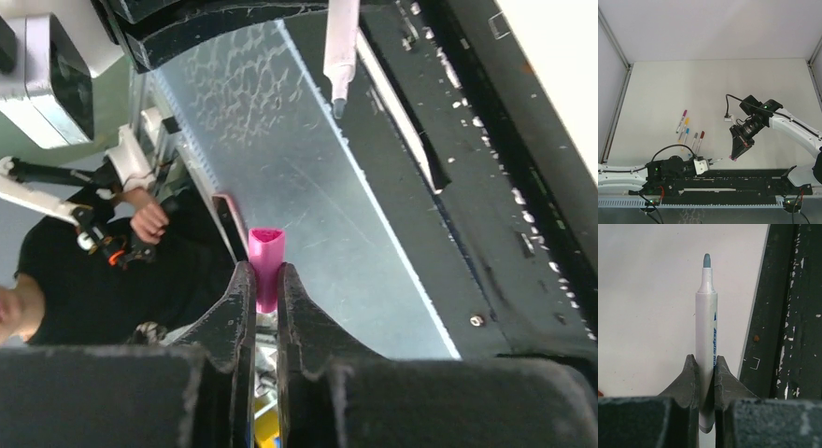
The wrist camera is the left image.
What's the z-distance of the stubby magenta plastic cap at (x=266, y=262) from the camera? Roughly 13.5 centimeters.
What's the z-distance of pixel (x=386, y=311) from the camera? Roughly 42.5 centimeters.
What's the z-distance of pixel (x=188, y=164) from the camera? Roughly 77.8 centimeters.
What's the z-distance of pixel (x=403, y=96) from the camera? Roughly 29.7 centimeters.
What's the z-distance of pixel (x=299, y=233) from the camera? Roughly 50.8 centimeters.
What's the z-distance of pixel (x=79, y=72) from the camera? Roughly 17.1 centimeters.
